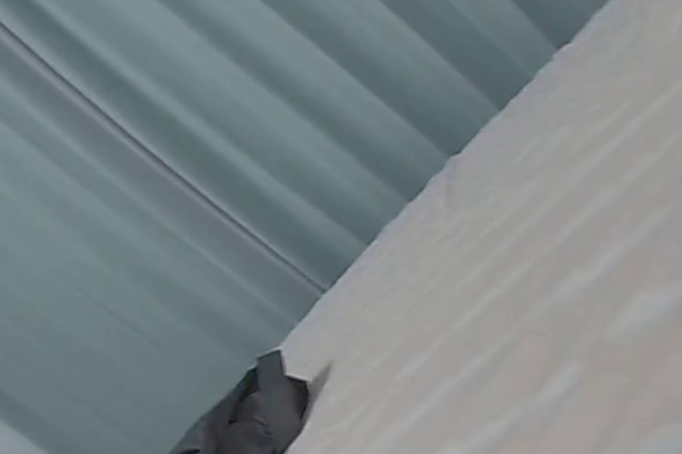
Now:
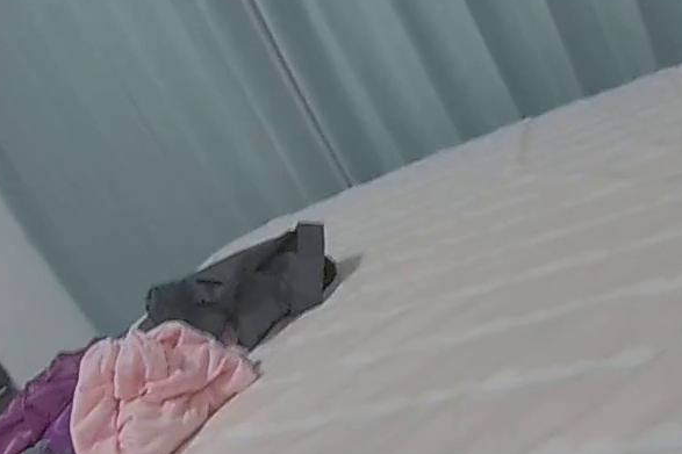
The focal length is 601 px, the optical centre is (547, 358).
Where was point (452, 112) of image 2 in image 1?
[392, 183]
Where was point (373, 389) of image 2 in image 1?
out of view
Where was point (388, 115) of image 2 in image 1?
[336, 213]
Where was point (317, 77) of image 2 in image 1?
[253, 206]
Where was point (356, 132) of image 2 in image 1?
[313, 244]
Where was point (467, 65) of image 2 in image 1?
[383, 134]
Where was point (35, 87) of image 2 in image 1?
[12, 324]
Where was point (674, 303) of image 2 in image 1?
[595, 294]
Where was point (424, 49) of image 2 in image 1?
[337, 137]
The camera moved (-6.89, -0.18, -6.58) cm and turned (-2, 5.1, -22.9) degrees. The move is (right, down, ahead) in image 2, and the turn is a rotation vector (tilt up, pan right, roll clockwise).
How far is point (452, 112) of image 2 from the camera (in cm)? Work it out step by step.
Same point in image 1: (392, 183)
Lens distortion: too large to triangulate
Depth by eye ≈ 153.6 cm
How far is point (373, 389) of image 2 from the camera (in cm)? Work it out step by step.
Same point in image 1: out of view, so can't triangulate
Depth by eye ≈ 44.9 cm
